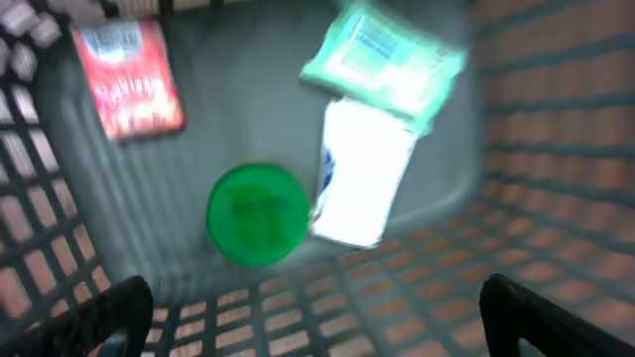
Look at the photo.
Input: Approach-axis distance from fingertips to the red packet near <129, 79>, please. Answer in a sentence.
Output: In the gripper's forward direction, the gap from the tips to the red packet near <129, 79> measures 6 inches.
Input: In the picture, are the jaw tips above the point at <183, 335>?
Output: Yes.
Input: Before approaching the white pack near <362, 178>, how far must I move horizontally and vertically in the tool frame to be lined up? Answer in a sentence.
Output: To line the gripper up with the white pack near <362, 178> in its own frame, it should move 2 inches to the right and 2 inches down.
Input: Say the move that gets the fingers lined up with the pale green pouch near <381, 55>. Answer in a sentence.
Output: In the wrist camera view, aligning the jaws with the pale green pouch near <381, 55> takes a move of 2 inches to the right and 2 inches up.
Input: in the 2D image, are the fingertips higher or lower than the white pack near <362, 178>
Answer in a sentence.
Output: In the 2D image, the fingertips appear lower than the white pack near <362, 178>.
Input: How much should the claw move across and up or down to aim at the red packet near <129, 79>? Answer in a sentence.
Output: The sideways and vertical offset from the gripper's axis to the red packet near <129, 79> is 5 inches to the left and 1 inch up.
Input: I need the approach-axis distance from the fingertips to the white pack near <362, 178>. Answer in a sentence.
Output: Counting only the direction the gripper points, the white pack near <362, 178> is ahead of the jaw tips by 8 inches.
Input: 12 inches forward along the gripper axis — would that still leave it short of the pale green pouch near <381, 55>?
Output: no
